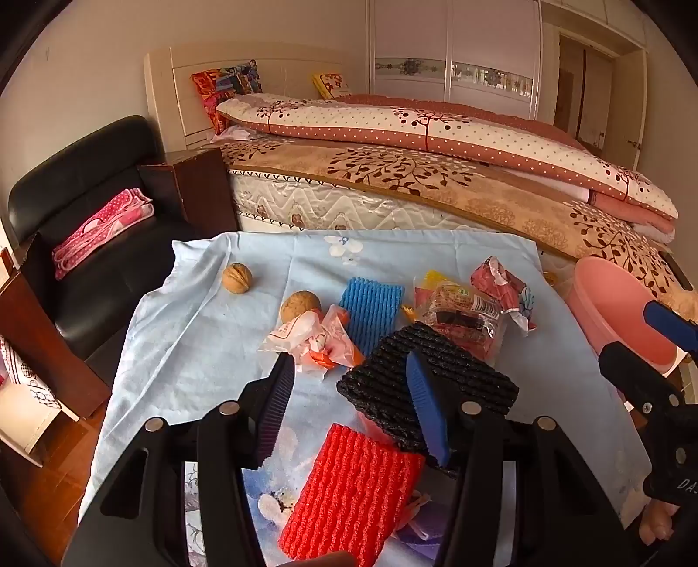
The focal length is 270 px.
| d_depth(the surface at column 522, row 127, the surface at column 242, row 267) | 77.7 centimetres |
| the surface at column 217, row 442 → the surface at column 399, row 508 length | 9.9 centimetres |
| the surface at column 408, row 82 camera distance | 213.7 centimetres |
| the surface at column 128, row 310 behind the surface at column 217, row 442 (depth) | 46.2 centimetres |
